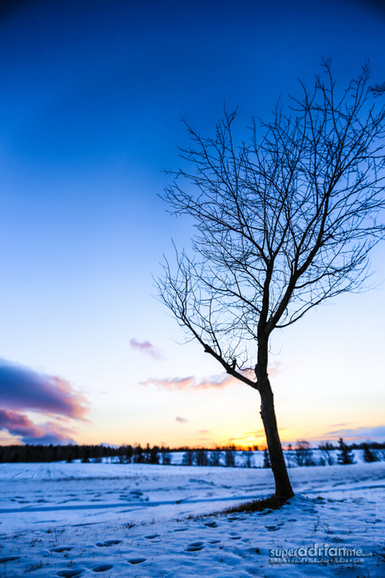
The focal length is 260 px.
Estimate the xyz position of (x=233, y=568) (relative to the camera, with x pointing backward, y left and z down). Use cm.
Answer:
(-288, -45, 307)

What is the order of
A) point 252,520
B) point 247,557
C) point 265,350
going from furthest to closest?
point 265,350
point 252,520
point 247,557

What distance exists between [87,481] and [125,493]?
10.9 metres

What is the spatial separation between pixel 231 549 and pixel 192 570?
2.89 feet

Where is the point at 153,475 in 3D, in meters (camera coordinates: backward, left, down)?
(-33.72, 5.00, 23.95)

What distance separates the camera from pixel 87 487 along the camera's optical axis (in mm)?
22734

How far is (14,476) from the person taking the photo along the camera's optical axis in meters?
32.6

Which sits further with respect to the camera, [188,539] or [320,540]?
[188,539]

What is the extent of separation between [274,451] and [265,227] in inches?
223

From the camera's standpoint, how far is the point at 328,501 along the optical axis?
22.4ft

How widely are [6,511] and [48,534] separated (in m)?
10.4

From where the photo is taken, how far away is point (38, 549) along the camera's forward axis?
4.04m

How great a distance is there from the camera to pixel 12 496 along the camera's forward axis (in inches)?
699

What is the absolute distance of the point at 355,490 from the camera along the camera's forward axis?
13273 mm

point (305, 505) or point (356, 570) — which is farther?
point (305, 505)

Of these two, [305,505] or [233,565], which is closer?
[233,565]

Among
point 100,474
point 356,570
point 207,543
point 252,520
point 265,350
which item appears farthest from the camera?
point 100,474

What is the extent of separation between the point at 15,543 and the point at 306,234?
8545mm

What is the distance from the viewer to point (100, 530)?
6336 millimetres

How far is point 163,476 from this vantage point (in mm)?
32500

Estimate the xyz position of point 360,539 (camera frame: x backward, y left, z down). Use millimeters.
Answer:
(-3416, -2186, 3265)

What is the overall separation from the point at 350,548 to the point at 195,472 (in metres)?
42.6

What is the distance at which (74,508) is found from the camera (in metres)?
14.2
